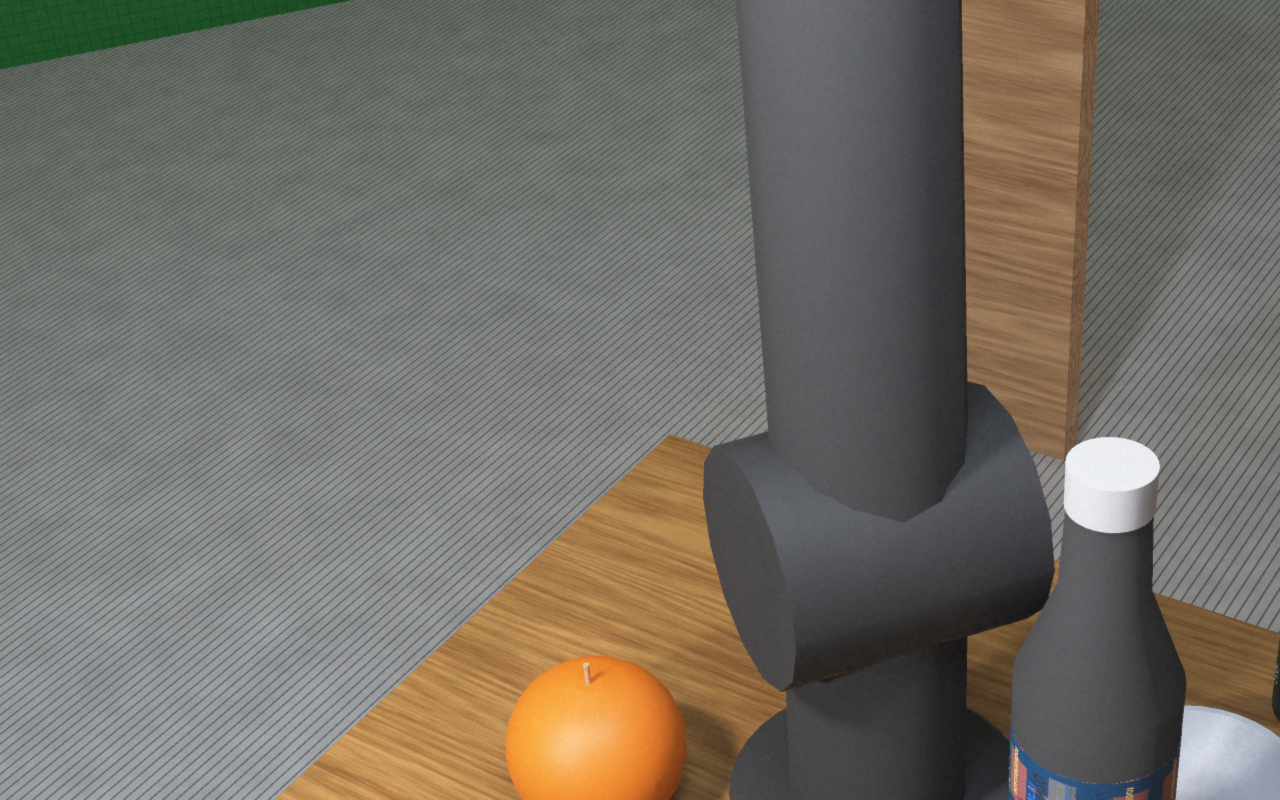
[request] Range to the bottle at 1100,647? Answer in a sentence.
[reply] In camera coordinates, the bottle at 1100,647 has a depth of 674 millimetres.
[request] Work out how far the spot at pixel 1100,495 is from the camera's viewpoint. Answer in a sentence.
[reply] From where the picture was taken, the spot at pixel 1100,495 is about 644 millimetres away.
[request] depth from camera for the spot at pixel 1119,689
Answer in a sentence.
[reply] Measured from the camera, the spot at pixel 1119,689 is 677 millimetres away.
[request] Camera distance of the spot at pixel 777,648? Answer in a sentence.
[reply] The spot at pixel 777,648 has a depth from the camera of 719 millimetres.
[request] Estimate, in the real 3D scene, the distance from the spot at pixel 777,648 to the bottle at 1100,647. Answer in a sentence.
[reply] The vector from the spot at pixel 777,648 to the bottle at 1100,647 has a length of 115 millimetres.
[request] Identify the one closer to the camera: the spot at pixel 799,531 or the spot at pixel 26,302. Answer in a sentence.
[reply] Between the spot at pixel 799,531 and the spot at pixel 26,302, the lens is nearest to the spot at pixel 799,531.
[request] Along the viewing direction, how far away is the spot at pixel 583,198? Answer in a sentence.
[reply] Seen from the camera, the spot at pixel 583,198 lies at a depth of 2724 millimetres.
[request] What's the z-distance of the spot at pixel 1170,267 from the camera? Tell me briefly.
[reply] The spot at pixel 1170,267 sits 2453 millimetres from the camera.
